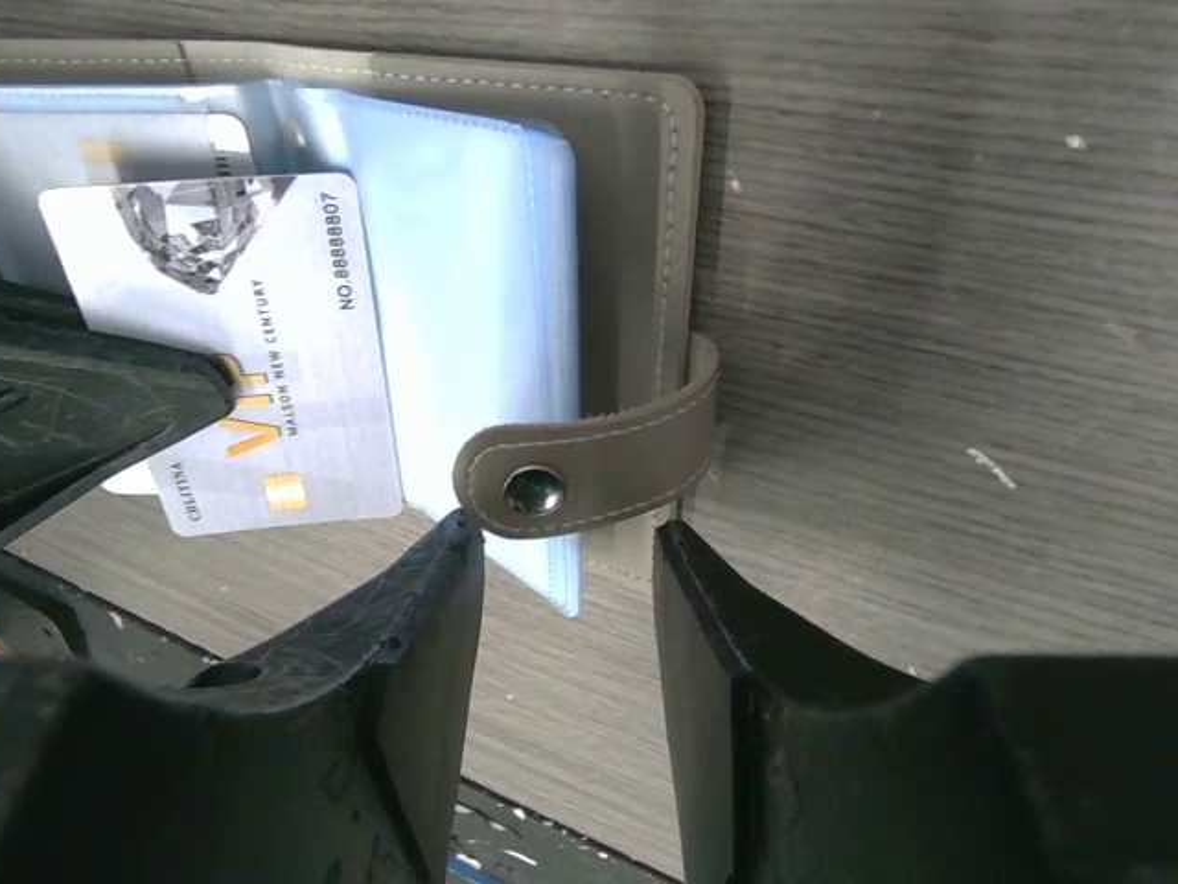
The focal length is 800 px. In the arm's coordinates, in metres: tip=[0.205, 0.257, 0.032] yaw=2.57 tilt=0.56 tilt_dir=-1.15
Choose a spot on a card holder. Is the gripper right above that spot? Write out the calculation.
Card holder: pixel (613, 465)
Going straight down, the gripper lands at: (618, 473)
Error right in the image ≈ 0.015 m
Error up in the image ≈ 0.028 m
Image right, in the arm's axes = (cos(yaw), sin(yaw)) = (cos(2.57), sin(2.57)) = (-0.841, 0.541)
Image up, in the arm's axes = (-sin(yaw), cos(yaw)) = (-0.541, -0.841)
Move = error right × image right + error up × image up = 0.015 × (-0.841, 0.541) + 0.028 × (-0.541, -0.841) = (-0.028, -0.015) m
Target = tip + move = (0.205, 0.257) + (-0.028, -0.015) = (0.177, 0.242) m
Length of the move = √((-0.028)² + (-0.015)²) = 0.032 m
Lined up (within 0.02 m)? 0.032 ≥ 0.02, so no
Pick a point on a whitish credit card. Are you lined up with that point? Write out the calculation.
Whitish credit card: pixel (201, 271)
Going straight down, the gripper lands at: (618, 473)
Error right in the image ≈ -0.074 m
Error up in the image ≈ 0.041 m
Image right, in the arm's axes = (cos(yaw), sin(yaw)) = (cos(2.57), sin(2.57)) = (-0.841, 0.541)
Image up, in the arm's axes = (-sin(yaw), cos(yaw)) = (-0.541, -0.841)
Move = error right × image right + error up × image up = -0.074 × (-0.841, 0.541) + 0.041 × (-0.541, -0.841) = (0.040, -0.075) m
Target = tip + move = (0.205, 0.257) + (0.040, -0.075) = (0.245, 0.182) m
Length of the move = √(0.040² + (-0.075)²) = 0.085 m
Lined up (within 0.02 m)? 0.085 ≥ 0.02, so no
